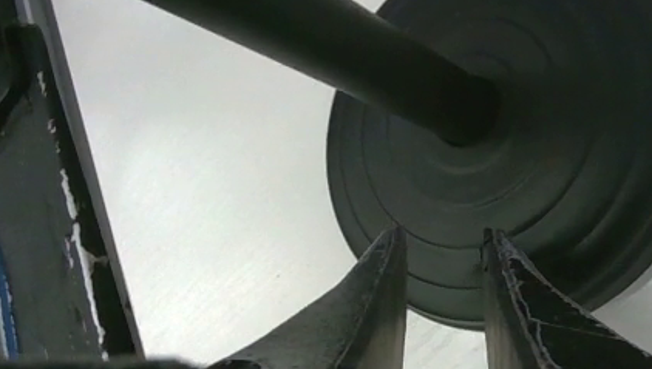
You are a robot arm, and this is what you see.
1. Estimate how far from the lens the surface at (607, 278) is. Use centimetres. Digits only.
14.8
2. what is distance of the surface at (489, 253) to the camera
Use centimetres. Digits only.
13.2
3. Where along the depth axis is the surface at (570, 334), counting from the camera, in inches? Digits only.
3.3
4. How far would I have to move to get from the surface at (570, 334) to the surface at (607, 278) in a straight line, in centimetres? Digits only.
7.4
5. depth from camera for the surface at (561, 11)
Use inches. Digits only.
6.5
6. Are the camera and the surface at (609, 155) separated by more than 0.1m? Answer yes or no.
Yes
